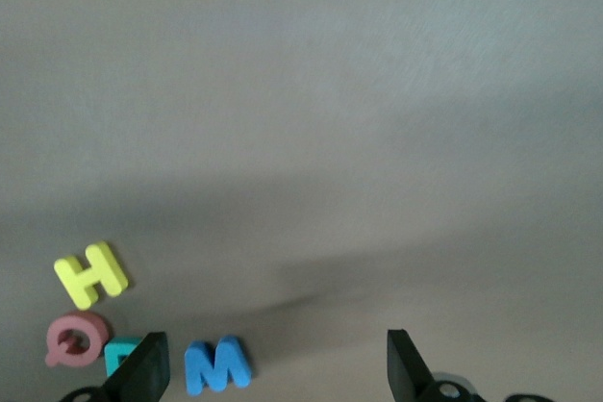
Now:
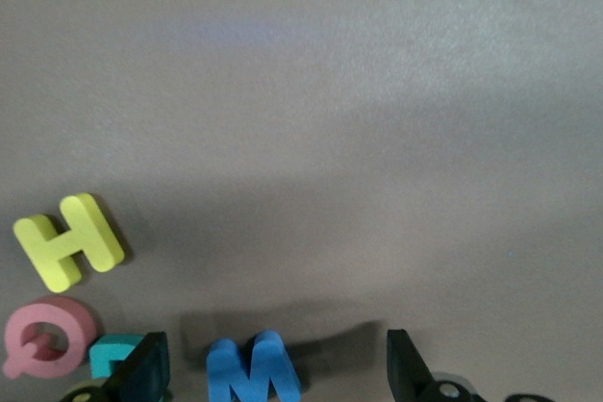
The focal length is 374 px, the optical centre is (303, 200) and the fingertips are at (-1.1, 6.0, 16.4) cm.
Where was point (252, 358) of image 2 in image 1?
[215, 355]
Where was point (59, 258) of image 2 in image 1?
[84, 286]
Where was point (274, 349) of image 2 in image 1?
[231, 349]
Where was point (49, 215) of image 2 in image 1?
[77, 256]
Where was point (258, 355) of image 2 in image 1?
[219, 353]
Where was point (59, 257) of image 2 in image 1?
[84, 285]
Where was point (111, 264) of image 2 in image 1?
[119, 291]
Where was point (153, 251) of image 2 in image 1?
[149, 279]
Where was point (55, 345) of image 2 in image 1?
[80, 344]
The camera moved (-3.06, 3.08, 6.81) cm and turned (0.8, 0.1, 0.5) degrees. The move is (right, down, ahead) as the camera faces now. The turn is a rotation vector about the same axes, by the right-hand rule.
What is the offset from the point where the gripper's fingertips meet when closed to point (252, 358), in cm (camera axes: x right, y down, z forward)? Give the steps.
In image 1: (215, 355)
Lens distortion: small
Corrected for the turn = (215, 355) rotated by (-0.8, -0.1, -0.5) degrees = (215, 362)
Shift in x = 215 - 252 = -37 px
Pixels from centre = 215 - 303 = -88 px
Depth = (focal length * move right - pixels from centre * move ahead) / shift = (374 * (-3.06) - (-88) * 6.81) / (-37) = (-1144.44 - (-599.28)) / (-37) = -545.16 / (-37) = 14.7 cm
Right of the camera = (x - centre x) * depth / focal length = (252 - 303) * 14.7 / 374 = -2.0 cm
Down from the camera = (y - centre y) * depth / focal length = (358 - 200) * 14.7 / 374 = 6.2 cm
From the fingertips = (right, down, depth) - fingertips = (-2.0, 6.2, 14.7) - (-1.1, 6.0, 16.4) = (-0.9, 0.2, -1.7) cm
Between the fingers? yes
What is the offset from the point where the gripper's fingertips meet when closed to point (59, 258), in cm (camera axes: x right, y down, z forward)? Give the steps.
In image 1: (84, 286)
Lens distortion: small
Corrected for the turn = (84, 286) rotated by (-0.8, -0.1, -0.5) degrees = (83, 294)
Shift in y = 294 - 258 = 36 px
Pixels from centre = 294 - 200 = 94 px
Depth = (focal length * move down - pixels from centre * move ahead) / shift = (374 * 3.08 - 94 * 6.81) / 36 = (1151.92 - 640.14) / 36 = 511.78 / 36 = 14.2 cm
Right of the camera = (x - centre x) * depth / focal length = (59 - 303) * 14.2 / 374 = -9.3 cm
Down from the camera = (y - centre y) * depth / focal length = (258 - 200) * 14.2 / 374 = 2.2 cm
From the fingertips = (right, down, depth) - fingertips = (-9.3, 2.2, 14.2) - (-1.1, 6.0, 16.4) = (-8.2, -3.8, -2.2) cm
Between the fingers? no
